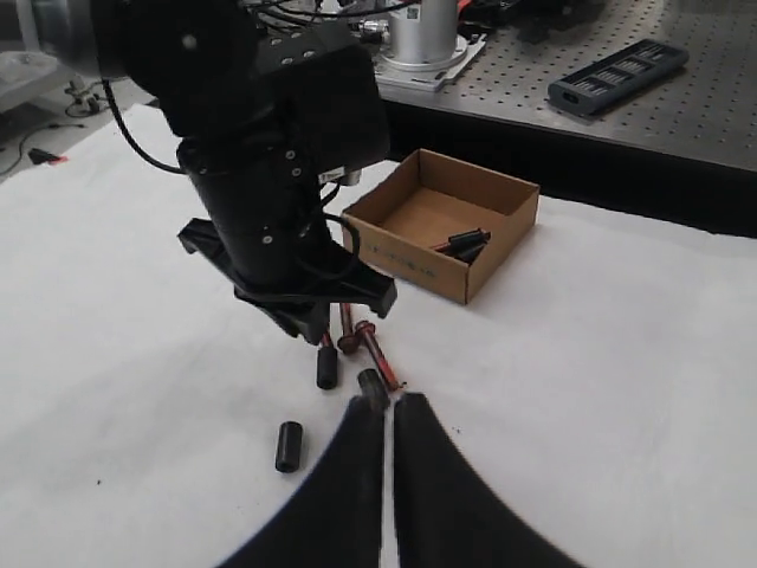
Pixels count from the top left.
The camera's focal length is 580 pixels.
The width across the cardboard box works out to 0.160 m.
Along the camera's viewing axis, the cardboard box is 0.565 m out.
